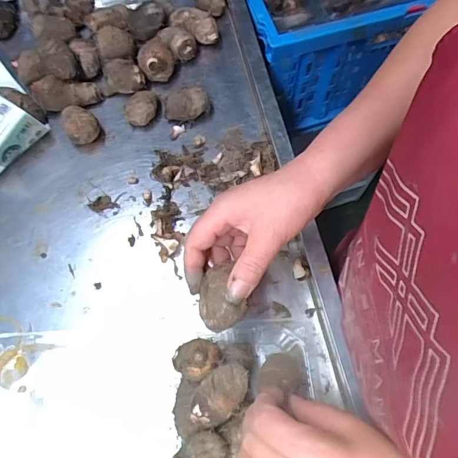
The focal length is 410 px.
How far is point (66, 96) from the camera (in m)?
0.453
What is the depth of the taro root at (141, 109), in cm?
46.9
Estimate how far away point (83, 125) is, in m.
0.442
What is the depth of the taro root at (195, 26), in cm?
50.6
